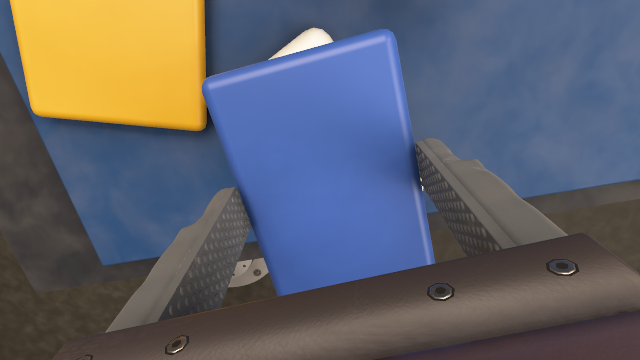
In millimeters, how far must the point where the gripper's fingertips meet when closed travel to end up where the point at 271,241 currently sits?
42

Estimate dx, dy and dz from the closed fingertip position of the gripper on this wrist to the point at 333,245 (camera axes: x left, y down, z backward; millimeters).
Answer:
(-2, 31, -7)

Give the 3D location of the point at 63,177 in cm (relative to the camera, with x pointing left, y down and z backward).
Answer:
(21.3, -0.2, -30.8)

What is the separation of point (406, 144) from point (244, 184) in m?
0.080

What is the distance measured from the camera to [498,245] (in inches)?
3.60

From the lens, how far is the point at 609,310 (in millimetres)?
54

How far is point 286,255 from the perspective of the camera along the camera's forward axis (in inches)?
7.68

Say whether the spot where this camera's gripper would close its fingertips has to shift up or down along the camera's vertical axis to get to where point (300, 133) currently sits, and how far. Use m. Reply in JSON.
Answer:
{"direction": "up", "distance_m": 0.025}

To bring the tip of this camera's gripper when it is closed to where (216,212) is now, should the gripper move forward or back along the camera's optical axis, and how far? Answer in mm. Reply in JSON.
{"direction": "back", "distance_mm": 26}

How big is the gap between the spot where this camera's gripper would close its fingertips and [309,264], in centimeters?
4.5

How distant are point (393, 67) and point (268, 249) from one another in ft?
0.356

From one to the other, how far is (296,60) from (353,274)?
0.371 feet

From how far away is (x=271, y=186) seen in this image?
0.181m

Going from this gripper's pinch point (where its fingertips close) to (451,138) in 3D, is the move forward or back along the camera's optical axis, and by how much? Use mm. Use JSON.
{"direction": "forward", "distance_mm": 106}

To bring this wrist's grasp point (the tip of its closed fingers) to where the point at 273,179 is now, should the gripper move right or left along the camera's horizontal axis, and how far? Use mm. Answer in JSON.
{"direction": "left", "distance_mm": 27}

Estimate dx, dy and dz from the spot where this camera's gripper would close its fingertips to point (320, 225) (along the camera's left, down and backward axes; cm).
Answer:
(0.4, 2.0, -0.3)

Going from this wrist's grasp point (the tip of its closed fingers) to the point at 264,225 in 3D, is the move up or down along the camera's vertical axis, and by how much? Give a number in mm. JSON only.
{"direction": "down", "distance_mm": 20}

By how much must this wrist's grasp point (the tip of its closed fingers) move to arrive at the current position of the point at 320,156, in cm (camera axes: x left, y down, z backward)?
(0.4, -1.4, 1.1)

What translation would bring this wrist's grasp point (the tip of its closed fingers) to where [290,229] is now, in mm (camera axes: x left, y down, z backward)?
(20, 22, -4)

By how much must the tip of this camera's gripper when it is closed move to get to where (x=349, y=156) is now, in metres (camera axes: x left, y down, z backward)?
(-0.009, -0.014, 0.011)
